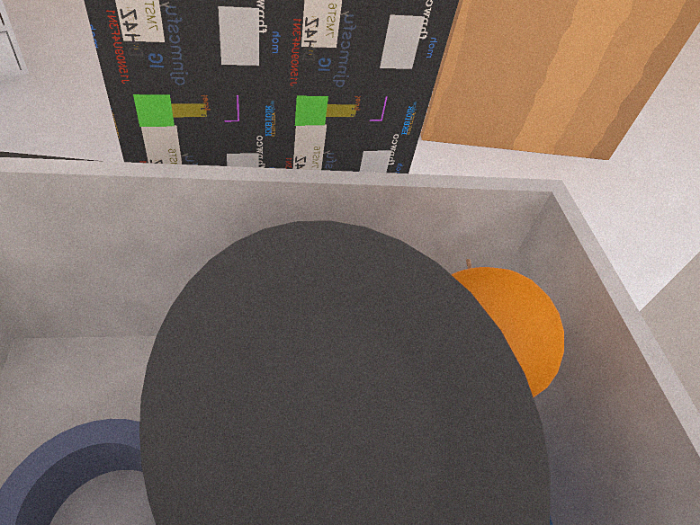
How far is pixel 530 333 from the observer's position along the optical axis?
0.234 meters

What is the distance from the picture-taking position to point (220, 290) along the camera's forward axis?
26.4 centimetres

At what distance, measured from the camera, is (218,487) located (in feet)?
0.880

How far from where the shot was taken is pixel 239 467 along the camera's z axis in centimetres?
26.6

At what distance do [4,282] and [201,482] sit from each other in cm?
19.7

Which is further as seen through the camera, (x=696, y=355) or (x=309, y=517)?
(x=696, y=355)

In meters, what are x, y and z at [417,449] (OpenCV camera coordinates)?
(0.030, 0.084, 0.225)

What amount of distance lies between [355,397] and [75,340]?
0.267 m

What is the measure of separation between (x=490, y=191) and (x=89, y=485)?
324mm

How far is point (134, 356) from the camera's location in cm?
38.9

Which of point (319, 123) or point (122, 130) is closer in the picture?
point (122, 130)

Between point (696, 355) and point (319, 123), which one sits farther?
point (696, 355)

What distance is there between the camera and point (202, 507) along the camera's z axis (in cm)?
26.7

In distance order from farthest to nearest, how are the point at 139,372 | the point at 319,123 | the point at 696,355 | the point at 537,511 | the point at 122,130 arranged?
1. the point at 696,355
2. the point at 139,372
3. the point at 319,123
4. the point at 122,130
5. the point at 537,511

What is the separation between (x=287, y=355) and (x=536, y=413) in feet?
0.407

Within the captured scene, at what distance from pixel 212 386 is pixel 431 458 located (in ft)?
0.409

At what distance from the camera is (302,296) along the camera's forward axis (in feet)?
0.821

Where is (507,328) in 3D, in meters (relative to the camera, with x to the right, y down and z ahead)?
(0.074, 0.031, 0.232)

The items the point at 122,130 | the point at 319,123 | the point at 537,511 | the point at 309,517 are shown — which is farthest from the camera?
the point at 319,123

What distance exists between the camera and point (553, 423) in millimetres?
322

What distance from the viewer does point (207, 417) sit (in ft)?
0.898

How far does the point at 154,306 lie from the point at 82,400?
0.272ft

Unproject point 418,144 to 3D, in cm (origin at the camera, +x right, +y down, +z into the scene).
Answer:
(24.8, -42.6, 178.5)
